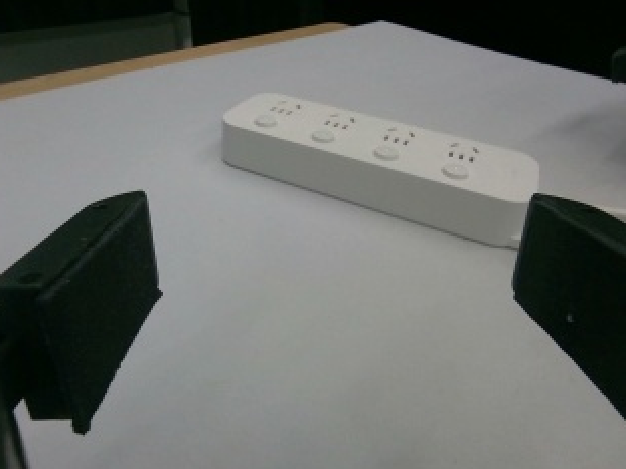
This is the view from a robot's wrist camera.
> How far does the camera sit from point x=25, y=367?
6.6 cm or so.
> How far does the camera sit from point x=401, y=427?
16.3 cm or so.
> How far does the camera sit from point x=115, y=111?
36.9 cm or so.
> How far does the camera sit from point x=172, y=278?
21.7 cm or so.
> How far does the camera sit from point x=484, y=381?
18.2 cm or so.
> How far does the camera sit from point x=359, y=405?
16.9 cm or so.
